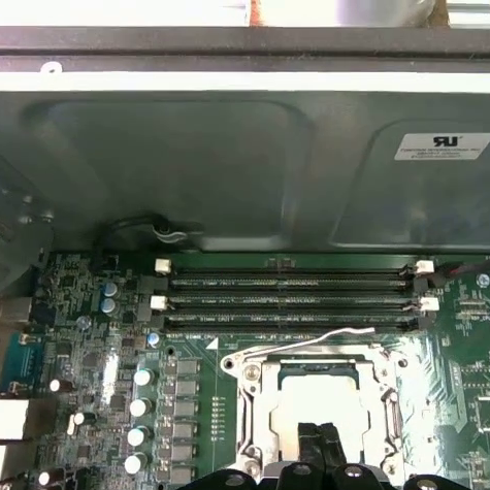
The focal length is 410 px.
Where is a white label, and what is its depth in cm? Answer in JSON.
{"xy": [418, 147], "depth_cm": 14.1}
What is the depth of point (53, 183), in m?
0.165
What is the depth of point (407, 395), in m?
0.216
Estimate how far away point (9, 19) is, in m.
0.324
